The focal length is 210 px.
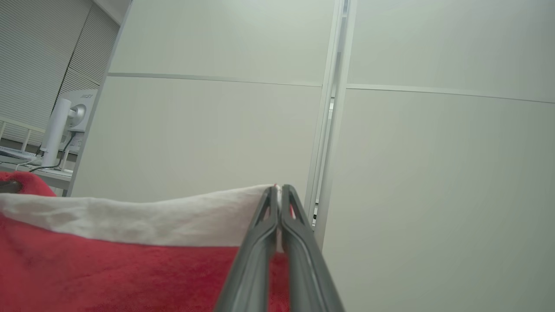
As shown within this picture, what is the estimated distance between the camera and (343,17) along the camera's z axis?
2.657 ft

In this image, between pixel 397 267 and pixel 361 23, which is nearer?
pixel 397 267

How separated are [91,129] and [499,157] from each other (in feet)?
4.987

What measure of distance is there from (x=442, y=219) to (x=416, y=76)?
1.525 feet

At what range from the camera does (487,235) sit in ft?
1.889

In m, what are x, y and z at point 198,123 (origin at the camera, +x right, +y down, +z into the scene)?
(-0.307, -0.197, 0.834)

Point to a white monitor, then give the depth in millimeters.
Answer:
(76, 119), 1178 millimeters

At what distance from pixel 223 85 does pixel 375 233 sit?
29.95 inches

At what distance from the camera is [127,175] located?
84.7 cm

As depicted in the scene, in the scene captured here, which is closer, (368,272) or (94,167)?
(368,272)

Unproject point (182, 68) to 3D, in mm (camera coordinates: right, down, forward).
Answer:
(-403, -450, 903)

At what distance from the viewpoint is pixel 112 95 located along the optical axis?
94.8 cm

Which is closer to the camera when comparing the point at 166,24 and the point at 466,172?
the point at 466,172

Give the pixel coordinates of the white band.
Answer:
[151,216]

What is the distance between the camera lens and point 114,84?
0.960 metres

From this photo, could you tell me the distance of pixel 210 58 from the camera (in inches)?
34.85

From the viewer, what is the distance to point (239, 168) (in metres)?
0.767

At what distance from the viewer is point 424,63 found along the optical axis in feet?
2.306

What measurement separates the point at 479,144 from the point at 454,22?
44.8 cm
